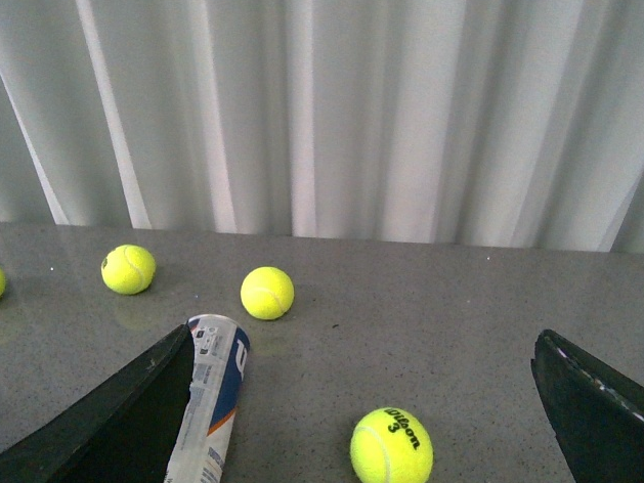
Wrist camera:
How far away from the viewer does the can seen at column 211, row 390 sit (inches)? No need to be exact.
14 inches
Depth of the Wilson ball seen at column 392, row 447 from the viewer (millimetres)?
304 millimetres
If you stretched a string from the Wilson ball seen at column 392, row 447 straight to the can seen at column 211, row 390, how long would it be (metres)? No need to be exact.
0.16 metres
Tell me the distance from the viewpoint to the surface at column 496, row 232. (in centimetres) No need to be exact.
71 centimetres
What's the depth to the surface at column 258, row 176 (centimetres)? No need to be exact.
69 centimetres
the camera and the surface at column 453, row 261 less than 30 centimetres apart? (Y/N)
N
